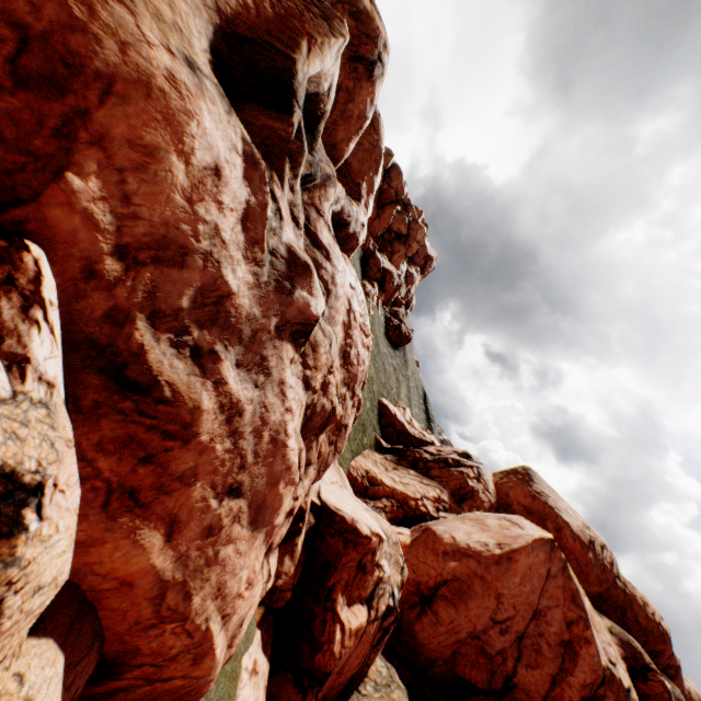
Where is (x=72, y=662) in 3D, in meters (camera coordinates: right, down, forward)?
(-2.46, 2.76, 3.10)

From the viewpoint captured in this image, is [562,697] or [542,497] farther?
[542,497]

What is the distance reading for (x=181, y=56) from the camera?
8.10ft

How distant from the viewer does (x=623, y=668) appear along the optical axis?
2655 cm

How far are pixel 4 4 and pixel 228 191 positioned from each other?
1.48 metres

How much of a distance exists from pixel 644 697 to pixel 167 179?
146ft

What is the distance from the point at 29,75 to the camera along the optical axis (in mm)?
1874

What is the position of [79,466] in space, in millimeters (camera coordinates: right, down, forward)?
(-2198, 937, 2842)

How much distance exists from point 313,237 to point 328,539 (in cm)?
1113

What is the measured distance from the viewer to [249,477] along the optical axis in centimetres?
423

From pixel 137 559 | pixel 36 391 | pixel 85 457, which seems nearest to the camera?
pixel 36 391

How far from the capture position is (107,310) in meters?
2.58

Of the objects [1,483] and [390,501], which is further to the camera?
[390,501]

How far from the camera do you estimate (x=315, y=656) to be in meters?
11.5

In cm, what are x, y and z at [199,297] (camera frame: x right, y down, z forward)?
(-135, -48, 314)

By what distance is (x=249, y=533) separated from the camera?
4.50 m

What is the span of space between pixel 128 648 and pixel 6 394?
11.6ft

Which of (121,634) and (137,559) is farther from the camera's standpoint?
(121,634)

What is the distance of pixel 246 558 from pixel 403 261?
73722 millimetres

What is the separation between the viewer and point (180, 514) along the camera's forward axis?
11.7 ft

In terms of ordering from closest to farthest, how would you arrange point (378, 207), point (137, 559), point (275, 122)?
1. point (137, 559)
2. point (275, 122)
3. point (378, 207)

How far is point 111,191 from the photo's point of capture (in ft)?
7.70

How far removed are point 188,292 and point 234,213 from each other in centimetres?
85
